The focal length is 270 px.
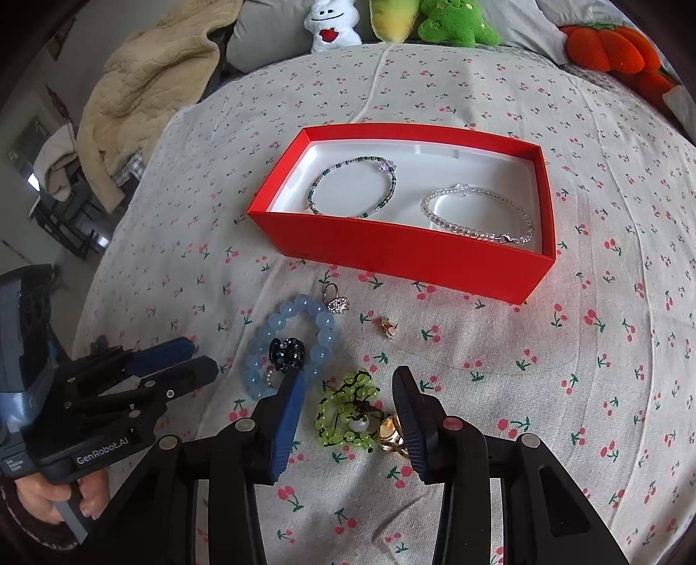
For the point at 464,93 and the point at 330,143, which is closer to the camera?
the point at 330,143

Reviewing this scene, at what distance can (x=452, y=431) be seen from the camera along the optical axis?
2.86 inches

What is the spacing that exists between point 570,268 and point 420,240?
0.119 meters

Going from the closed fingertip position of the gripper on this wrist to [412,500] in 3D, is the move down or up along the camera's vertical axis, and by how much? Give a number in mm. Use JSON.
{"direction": "down", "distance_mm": 66}

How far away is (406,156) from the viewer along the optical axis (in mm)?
162

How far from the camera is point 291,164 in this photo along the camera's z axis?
0.581ft

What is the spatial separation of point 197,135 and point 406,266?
0.520m

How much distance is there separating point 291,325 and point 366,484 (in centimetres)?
11.1

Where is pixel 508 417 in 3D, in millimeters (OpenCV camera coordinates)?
(85, 60, 116)

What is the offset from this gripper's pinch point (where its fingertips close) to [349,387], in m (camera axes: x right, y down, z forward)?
(-0.001, 0.008, 0.012)

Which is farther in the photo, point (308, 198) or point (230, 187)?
point (230, 187)

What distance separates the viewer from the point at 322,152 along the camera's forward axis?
183 mm

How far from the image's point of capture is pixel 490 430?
0.117m

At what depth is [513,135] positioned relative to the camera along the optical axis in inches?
7.53

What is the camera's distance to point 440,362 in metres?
0.140

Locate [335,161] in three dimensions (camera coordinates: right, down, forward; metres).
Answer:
(-0.011, -0.108, 0.179)

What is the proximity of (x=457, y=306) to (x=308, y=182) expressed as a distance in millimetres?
134

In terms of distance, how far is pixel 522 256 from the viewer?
102 mm

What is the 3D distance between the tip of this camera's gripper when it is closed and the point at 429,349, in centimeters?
4.9

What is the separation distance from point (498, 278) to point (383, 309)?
0.234 feet

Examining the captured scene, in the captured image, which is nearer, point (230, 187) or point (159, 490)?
point (159, 490)

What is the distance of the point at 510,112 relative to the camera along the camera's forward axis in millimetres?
197

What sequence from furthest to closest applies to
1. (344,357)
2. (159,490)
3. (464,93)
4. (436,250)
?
(464,93) > (344,357) > (436,250) > (159,490)

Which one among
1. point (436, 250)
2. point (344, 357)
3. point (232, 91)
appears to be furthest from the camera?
point (232, 91)

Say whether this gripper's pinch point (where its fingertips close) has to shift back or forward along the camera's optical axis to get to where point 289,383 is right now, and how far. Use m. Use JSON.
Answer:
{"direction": "back", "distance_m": 0.025}

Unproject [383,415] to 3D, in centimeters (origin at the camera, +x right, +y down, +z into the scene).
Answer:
(1.8, 6.0, 13.7)

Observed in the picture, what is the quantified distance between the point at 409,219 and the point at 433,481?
132mm
